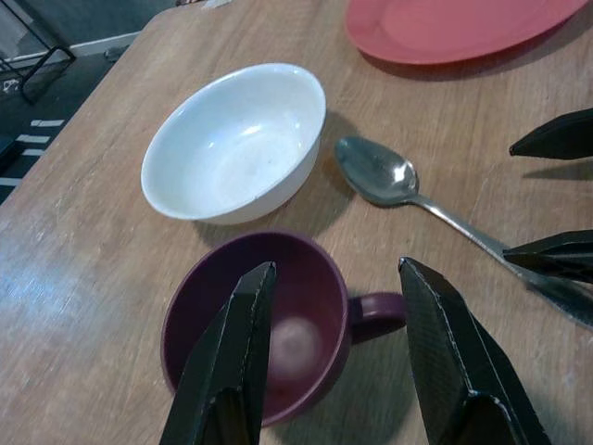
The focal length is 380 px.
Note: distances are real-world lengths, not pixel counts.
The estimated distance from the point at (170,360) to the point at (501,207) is 20.1 cm.
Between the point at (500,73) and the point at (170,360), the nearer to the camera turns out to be the point at (170,360).
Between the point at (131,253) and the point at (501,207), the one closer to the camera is the point at (501,207).
